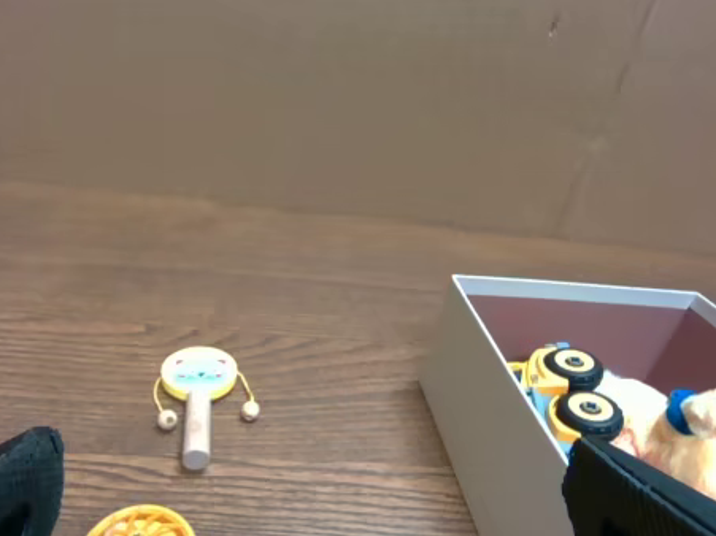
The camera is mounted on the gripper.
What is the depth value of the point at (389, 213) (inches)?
25.1 in

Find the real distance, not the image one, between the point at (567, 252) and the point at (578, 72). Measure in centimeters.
20.7 cm

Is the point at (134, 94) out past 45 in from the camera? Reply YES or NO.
NO

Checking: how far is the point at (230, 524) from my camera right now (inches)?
10.1 in

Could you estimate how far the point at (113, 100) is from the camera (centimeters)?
53.0 cm

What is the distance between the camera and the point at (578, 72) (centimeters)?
58.2 cm

